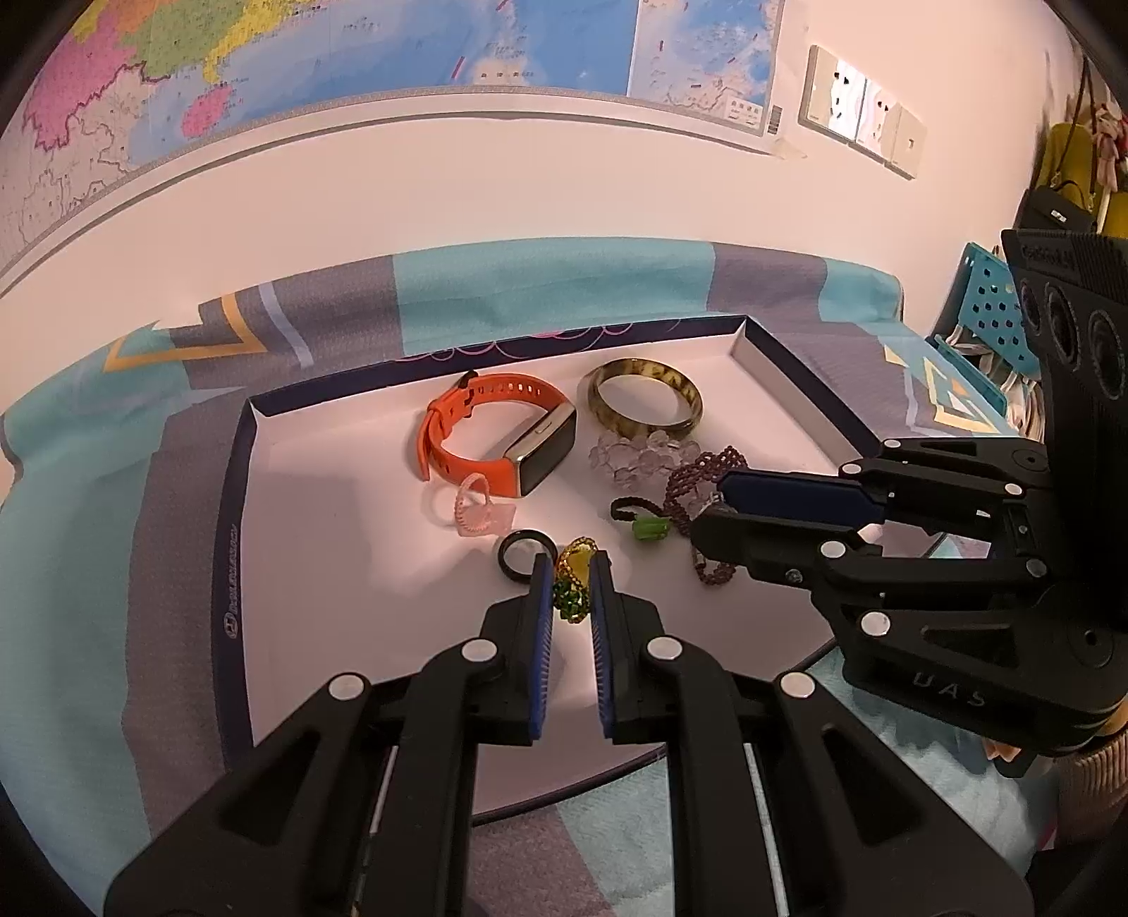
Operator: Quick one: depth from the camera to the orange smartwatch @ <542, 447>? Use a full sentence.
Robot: The range from the camera to the orange smartwatch @ <542, 447> is 0.173 metres.
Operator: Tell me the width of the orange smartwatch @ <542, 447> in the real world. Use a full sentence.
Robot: The span of the orange smartwatch @ <542, 447> from edge to edge is 0.066 metres.
